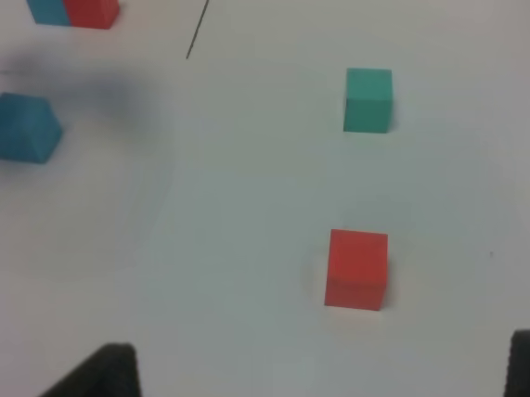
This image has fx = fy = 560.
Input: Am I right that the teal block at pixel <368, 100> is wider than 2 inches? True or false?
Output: false
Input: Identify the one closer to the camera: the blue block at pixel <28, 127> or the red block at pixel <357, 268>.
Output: red block
